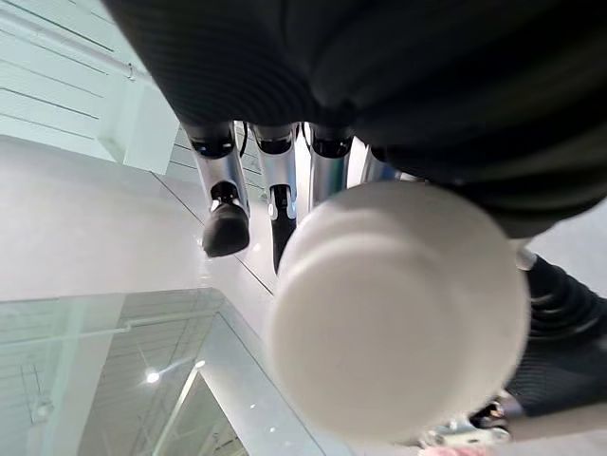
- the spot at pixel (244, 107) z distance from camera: 8 cm
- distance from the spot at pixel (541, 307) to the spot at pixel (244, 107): 25 cm
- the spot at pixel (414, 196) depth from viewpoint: 8 cm
